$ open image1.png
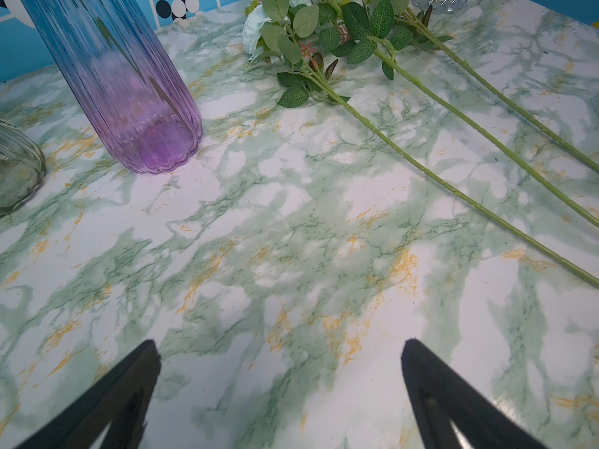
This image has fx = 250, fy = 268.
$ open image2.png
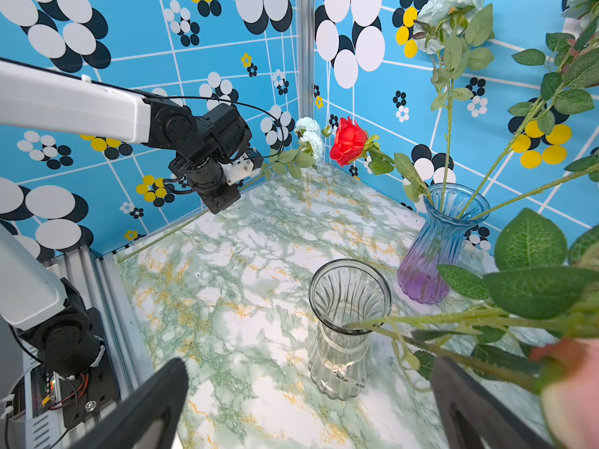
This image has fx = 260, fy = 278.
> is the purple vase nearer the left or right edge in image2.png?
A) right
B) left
A) right
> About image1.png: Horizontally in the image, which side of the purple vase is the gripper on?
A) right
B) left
A) right
